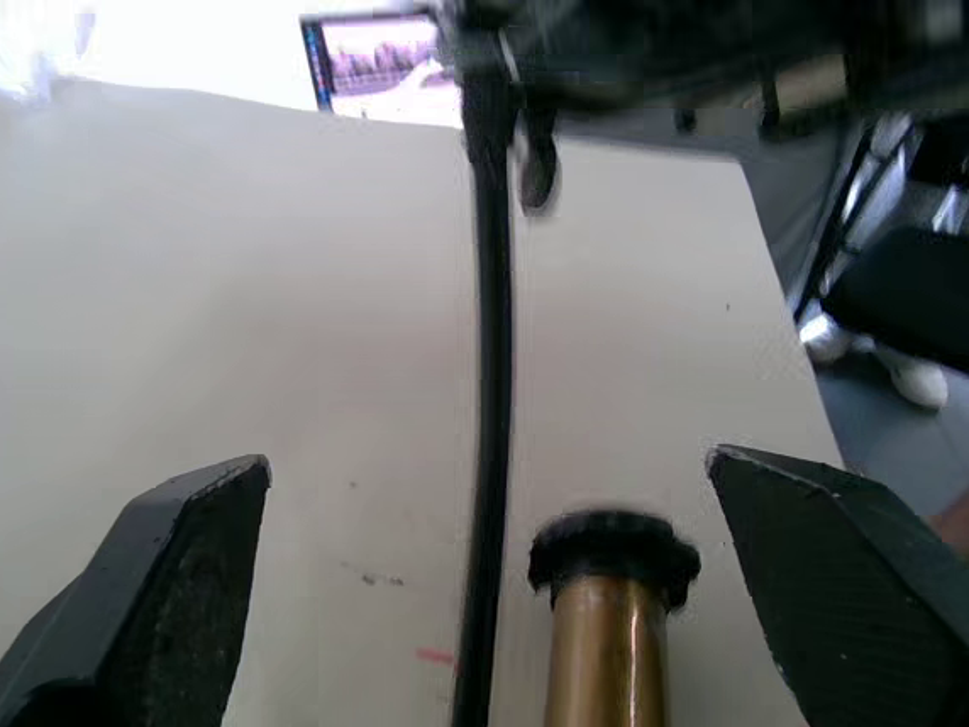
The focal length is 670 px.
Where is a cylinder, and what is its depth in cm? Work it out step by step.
Location: (605, 721)
Opposite edges: (548, 693), (663, 693)
Size in the image = 663 - 548 = 115 px
Real size: about 2.7 cm
Depth = focal length * real size / size in the image = 670 * 2.7 / 115 = 15.7 cm
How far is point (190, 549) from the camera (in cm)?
7.1
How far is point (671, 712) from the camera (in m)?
0.17
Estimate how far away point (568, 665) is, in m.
0.16
